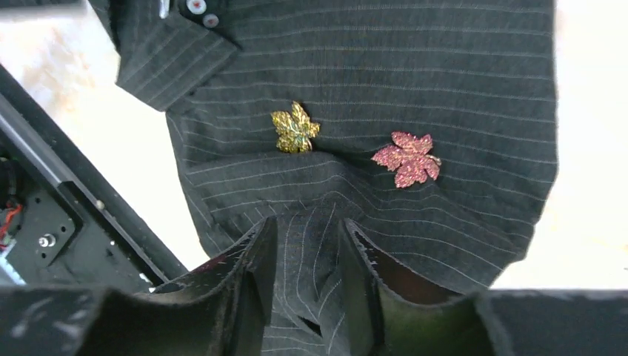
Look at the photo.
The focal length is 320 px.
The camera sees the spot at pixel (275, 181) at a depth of 233 mm.
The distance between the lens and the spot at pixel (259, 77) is 236 mm.
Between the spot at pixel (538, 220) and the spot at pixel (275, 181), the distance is 180 mm.
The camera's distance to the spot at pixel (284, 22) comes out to 219 mm.
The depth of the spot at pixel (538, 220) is 210 mm.
